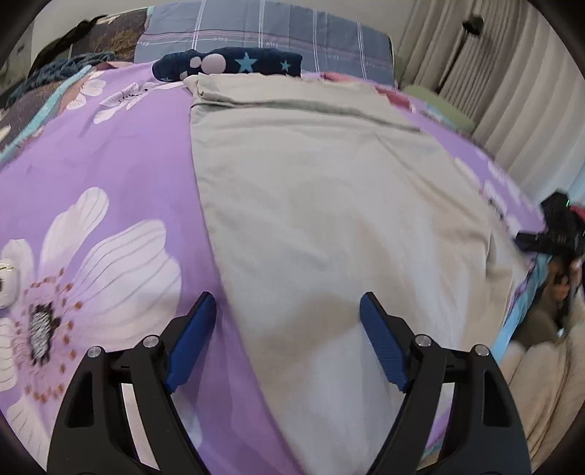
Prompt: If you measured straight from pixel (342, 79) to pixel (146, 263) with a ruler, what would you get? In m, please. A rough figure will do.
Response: 0.69 meters.

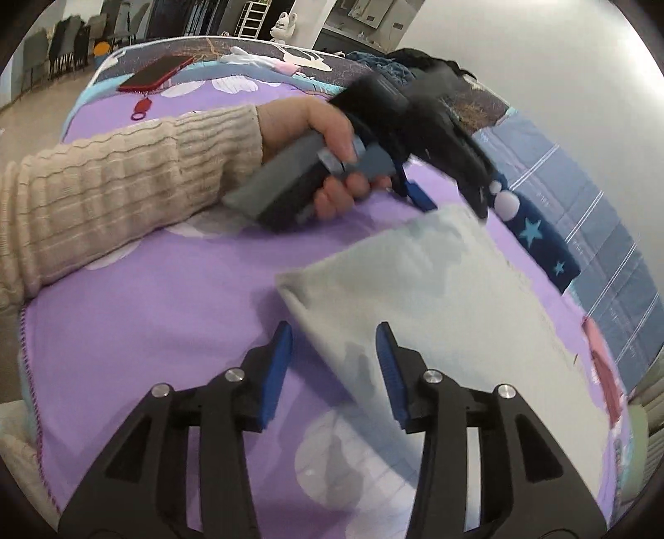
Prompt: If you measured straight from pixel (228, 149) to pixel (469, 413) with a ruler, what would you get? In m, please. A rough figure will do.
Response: 0.18 meters.

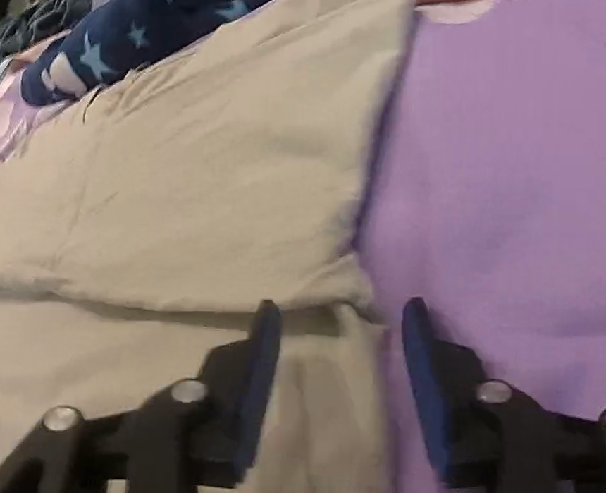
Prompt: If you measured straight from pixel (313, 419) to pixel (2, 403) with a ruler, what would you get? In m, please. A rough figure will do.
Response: 0.21 meters.

